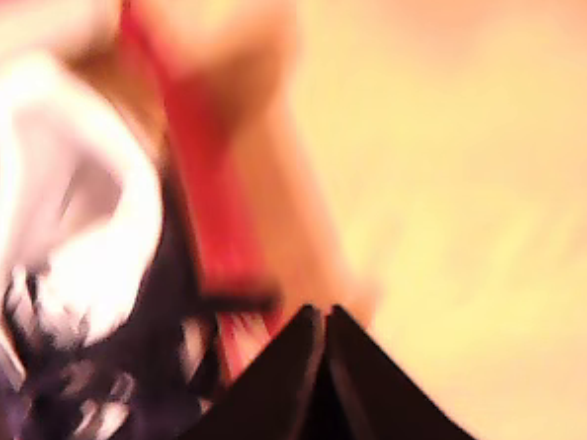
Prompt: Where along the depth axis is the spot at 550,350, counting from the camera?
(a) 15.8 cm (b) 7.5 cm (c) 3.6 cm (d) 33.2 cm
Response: (d)

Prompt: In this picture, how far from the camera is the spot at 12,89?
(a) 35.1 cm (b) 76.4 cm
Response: (a)

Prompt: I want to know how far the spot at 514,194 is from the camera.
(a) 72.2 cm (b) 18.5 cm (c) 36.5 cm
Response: (c)

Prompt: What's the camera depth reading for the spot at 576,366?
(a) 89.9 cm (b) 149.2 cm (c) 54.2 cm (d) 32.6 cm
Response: (d)

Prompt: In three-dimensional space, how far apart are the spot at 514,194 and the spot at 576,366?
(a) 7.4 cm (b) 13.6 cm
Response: (a)

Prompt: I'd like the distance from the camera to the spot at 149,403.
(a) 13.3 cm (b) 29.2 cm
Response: (b)

